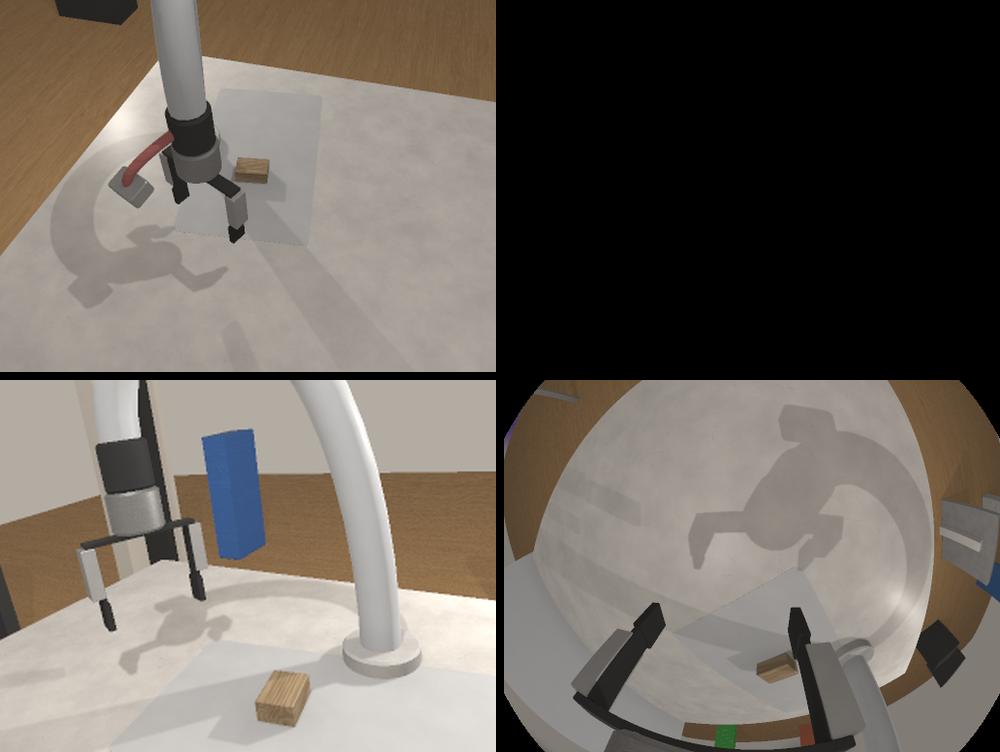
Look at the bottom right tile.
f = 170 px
Q: If I'm looking through this camera, how far away is the point at [669, 659]? Reply in plain English.
A: The point at [669, 659] sits about 28.1 centimeters away.
Q: What distance is the block located at [777, 669] from the camera at? Reply in plain English.
A: 23.6 centimeters or so.
Q: Is the point at [702, 540] at a shallower depth than the point at [761, 466]?
A: No.
Q: At what distance from the camera does the point at [664, 655] appear? Reply in plain English.
A: It's about 27.7 centimeters away.
